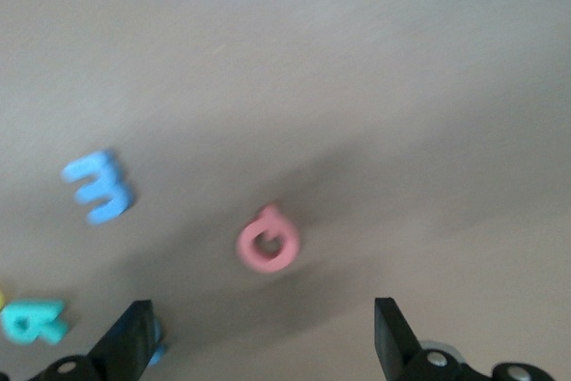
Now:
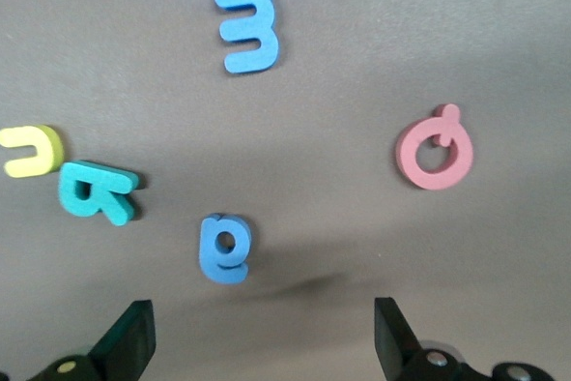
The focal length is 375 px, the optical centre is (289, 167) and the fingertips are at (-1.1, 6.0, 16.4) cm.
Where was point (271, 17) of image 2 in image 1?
[112, 177]
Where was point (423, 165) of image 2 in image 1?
[262, 255]
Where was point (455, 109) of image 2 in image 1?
[273, 207]
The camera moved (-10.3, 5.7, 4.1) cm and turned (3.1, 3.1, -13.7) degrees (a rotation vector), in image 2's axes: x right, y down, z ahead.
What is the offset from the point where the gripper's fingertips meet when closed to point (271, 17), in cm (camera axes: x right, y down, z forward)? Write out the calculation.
Match in image 1: (112, 177)
Lens distortion: small
Corrected for the turn = (112, 177) rotated by (-3.1, -3.1, 13.7) degrees = (87, 152)
Shift in x = 87 - 271 = -184 px
Pixels from centre = 87 - 289 = -202 px
Depth = (focal length · move right - pixels from centre · move ahead) / shift = (375 · (-10.3) - (-202) · 4.1) / (-184) = (-3862.5 - (-828.2)) / (-184) = -3034.3 / (-184) = 16.5 cm
Right of the camera = (x - centre x) · depth / focal length = (271 - 289) · 16.5 / 375 = -0.8 cm
Down from the camera = (y - centre y) · depth / focal length = (17 - 167) · 16.5 / 375 = -6.6 cm
Offset = (right, down, depth) - fingertips = (-0.8, -6.6, 16.5) - (-1.1, 6.0, 16.4) = (0.3, -12.6, 0.1) cm
If I closed now, would that point be between the fingertips? no
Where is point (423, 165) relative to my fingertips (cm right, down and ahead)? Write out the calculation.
Match in image 1: (262, 255)
Lens distortion: small
Corrected for the turn = (262, 255) rotated by (-3.1, -3.1, 13.7) degrees = (218, 266)
Shift in x = 218 - 423 = -205 px
Pixels from centre = 218 - 289 = -71 px
Depth = (focal length · move right - pixels from centre · move ahead) / shift = (375 · (-10.3) - (-71) · 4.1) / (-205) = (-3862.5 - (-291.1)) / (-205) = -3571.4 / (-205) = 17.4 cm
Right of the camera = (x - centre x) · depth / focal length = (423 - 289) · 17.4 / 375 = 6.2 cm
Down from the camera = (y - centre y) · depth / focal length = (165 - 167) · 17.4 / 375 = -0.1 cm
Offset = (right, down, depth) - fingertips = (6.2, -0.1, 17.4) - (-1.1, 6.0, 16.4) = (7.3, -6.1, 1.0) cm
If I closed now, would that point be between the fingertips? no
